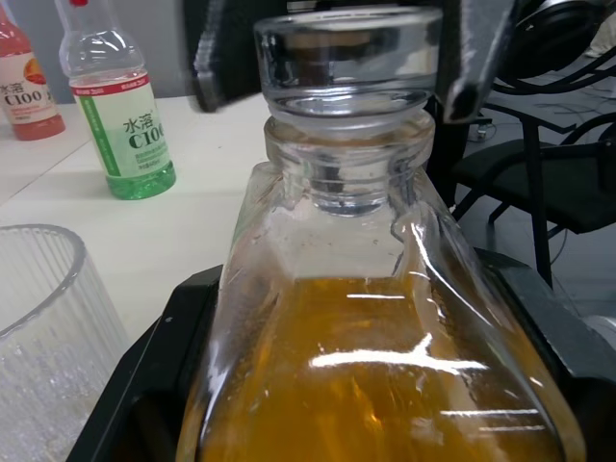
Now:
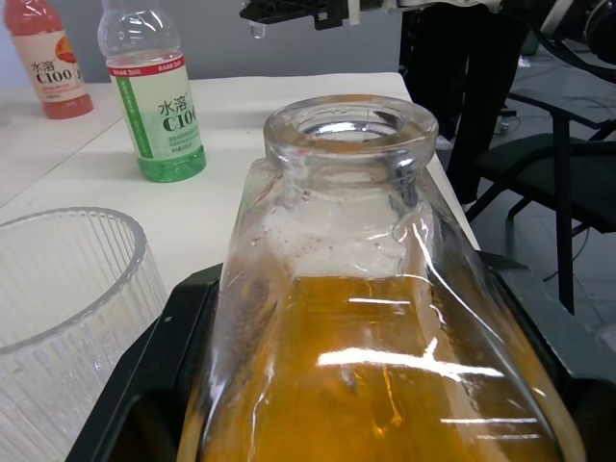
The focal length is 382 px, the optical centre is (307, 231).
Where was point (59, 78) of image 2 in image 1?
[28, 99]
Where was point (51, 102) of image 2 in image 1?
[21, 124]
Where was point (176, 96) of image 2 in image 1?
[141, 114]
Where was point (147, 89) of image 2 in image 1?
[111, 107]
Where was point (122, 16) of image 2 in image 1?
[83, 37]
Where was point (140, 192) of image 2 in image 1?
[108, 210]
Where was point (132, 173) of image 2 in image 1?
[101, 191]
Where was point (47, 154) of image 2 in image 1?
[15, 175]
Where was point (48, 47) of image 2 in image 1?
[16, 69]
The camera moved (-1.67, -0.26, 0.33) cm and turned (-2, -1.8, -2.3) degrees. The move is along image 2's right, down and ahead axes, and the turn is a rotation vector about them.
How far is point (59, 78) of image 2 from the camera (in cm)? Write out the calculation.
Same point in image 1: (28, 99)
Lens distortion: small
Without the rotation = (28, 99) rotated by (2, 1.8, 2.3) degrees = (48, 76)
Disparity in x = 48 - 59 = -11 px
Pixels from centre = 48 - 307 = -259 px
Depth = (focal length · move right - pixels from centre · move ahead) / disparity = (382 · (-1.67) - (-259) · 0.33) / (-11) = (-637.94 - (-85.47)) / (-11) = -552.47 / (-11) = 50.2 cm
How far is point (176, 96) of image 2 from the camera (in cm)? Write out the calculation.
Same point in image 1: (141, 114)
Lens distortion: small
Without the rotation = (141, 114) rotated by (2, 1.8, 2.3) degrees = (158, 95)
Disparity in x = 158 - 176 = -18 px
Pixels from centre = 158 - 307 = -149 px
Depth = (focal length · move right - pixels from centre · move ahead) / disparity = (382 · (-1.67) - (-149) · 0.33) / (-18) = (-637.94 - (-49.17)) / (-18) = -588.77 / (-18) = 32.7 cm
